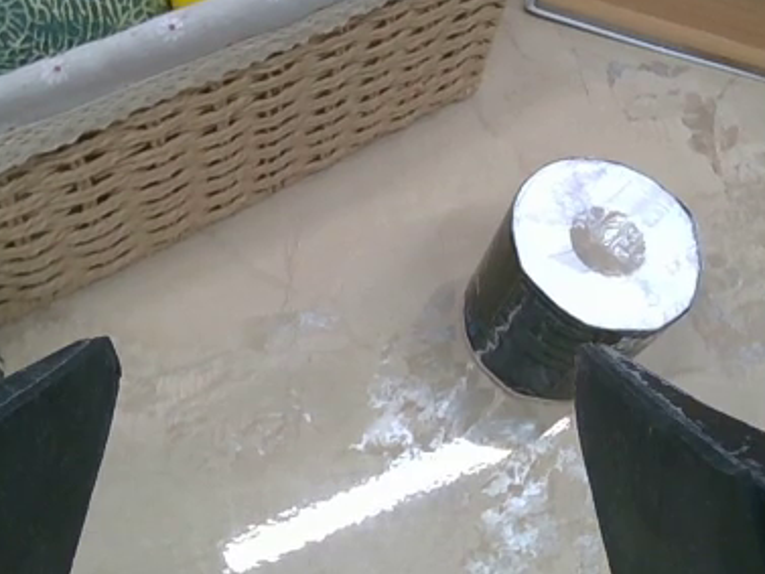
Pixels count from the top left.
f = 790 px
(1) How big is the gap between the gripper tips and the black roll in centimetres?
Solution: approximately 25.1 centimeters
